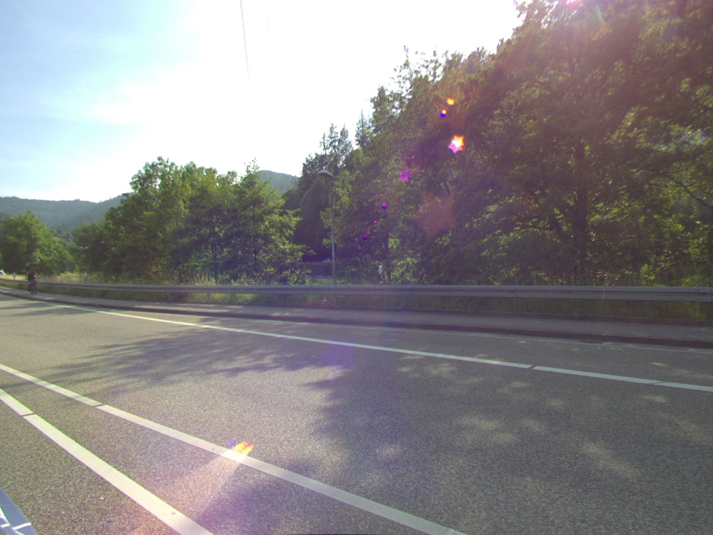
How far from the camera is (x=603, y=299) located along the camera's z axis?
35.7ft

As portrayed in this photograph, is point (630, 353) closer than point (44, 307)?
Yes

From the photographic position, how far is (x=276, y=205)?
86.4ft

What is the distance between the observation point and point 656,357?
25.1ft

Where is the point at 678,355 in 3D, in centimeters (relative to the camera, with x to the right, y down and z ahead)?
(544, 145, 776)

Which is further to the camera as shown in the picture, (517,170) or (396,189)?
(396,189)

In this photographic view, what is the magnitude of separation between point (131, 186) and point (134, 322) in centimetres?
3001

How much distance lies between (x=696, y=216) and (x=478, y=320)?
45.8ft

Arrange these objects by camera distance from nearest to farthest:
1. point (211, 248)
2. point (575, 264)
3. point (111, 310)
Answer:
point (575, 264) → point (111, 310) → point (211, 248)

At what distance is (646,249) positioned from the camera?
45.8 feet

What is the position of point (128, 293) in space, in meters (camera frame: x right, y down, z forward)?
(-11.25, 1.25, 21.49)

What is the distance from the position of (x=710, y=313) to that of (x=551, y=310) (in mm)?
3134

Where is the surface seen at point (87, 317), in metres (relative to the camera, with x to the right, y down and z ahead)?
(-9.79, 1.78, 15.79)

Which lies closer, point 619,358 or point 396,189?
point 619,358

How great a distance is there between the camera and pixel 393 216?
74.3 feet

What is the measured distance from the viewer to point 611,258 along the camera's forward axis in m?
13.1

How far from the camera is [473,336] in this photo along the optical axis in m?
10.2

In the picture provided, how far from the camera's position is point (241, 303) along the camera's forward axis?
1686cm

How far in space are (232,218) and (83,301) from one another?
28.8 feet

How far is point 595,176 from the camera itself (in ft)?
41.3

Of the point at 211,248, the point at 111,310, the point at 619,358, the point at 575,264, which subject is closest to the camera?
the point at 619,358

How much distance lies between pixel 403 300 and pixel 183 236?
16621 mm

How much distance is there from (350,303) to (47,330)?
8869 millimetres
